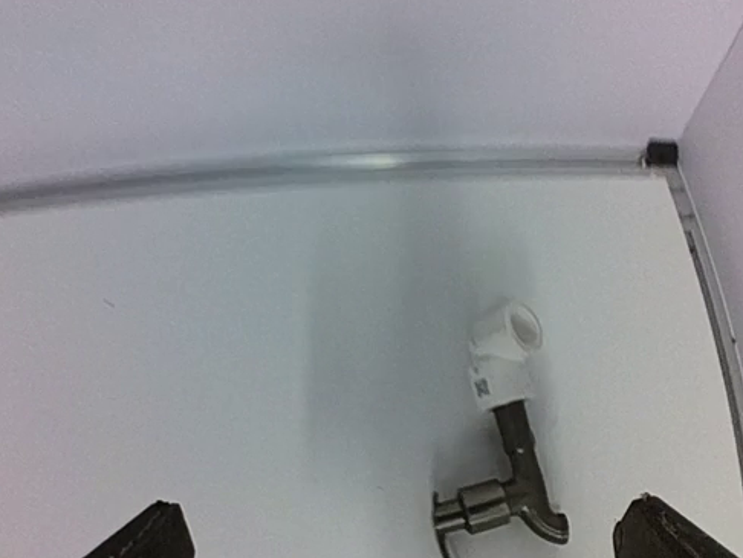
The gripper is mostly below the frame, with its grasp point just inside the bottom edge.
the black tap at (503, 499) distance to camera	11.0 inches
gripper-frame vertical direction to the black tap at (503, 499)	down
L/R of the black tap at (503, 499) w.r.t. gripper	right
